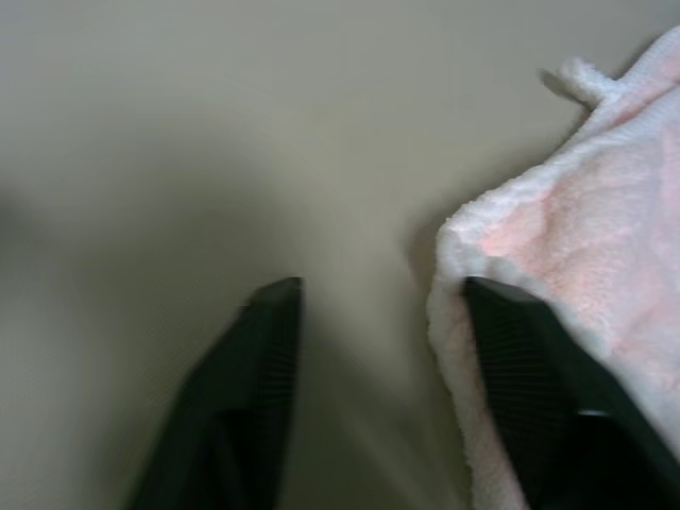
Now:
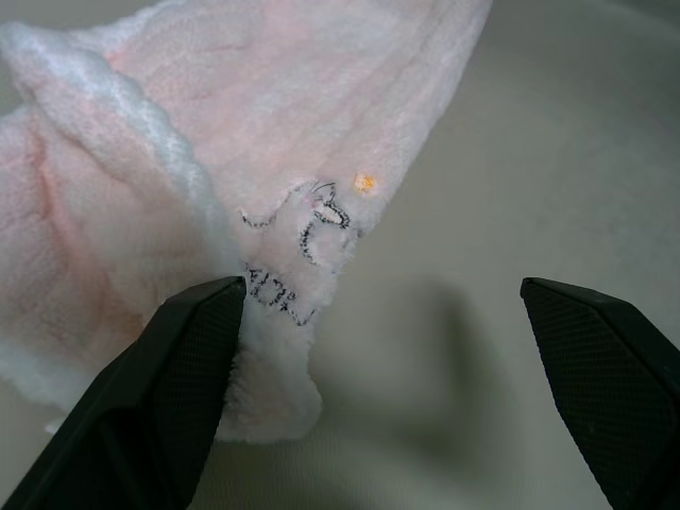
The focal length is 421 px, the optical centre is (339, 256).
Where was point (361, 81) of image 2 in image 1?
out of view
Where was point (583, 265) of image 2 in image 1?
out of view
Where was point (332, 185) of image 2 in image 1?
out of view
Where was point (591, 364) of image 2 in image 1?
on the gripper
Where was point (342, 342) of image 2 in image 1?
out of view
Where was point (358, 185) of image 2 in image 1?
out of view
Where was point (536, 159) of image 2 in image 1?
out of view
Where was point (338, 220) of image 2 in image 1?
out of view
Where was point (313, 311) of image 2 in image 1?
out of view
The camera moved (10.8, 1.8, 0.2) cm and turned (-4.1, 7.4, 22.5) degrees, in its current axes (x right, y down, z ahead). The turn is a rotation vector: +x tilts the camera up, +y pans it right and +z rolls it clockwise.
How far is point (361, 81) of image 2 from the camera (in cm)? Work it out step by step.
Same point in image 1: out of view, so can't triangulate
Depth ≈ 16.0 cm
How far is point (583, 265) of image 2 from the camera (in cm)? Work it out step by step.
Same point in image 1: out of view, so can't triangulate
Depth ≈ 14.7 cm
